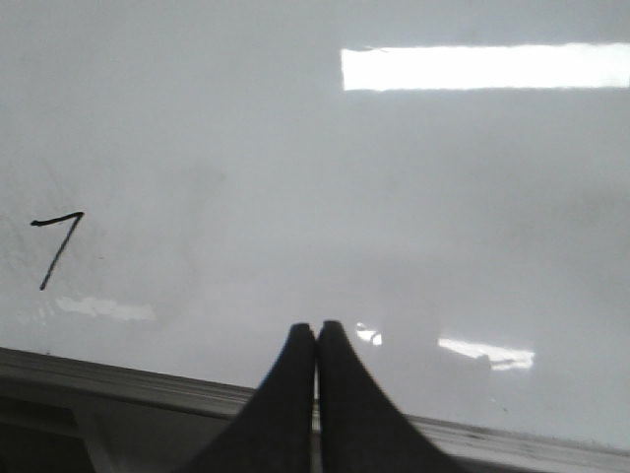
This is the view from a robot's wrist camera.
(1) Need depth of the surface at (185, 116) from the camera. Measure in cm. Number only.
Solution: 34
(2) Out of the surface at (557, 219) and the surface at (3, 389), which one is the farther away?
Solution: surface at (3, 389)
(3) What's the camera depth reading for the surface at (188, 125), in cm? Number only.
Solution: 34
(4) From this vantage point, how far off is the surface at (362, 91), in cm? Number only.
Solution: 31
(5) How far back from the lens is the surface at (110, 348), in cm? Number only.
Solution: 32
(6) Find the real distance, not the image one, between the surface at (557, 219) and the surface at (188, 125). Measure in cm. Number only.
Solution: 24
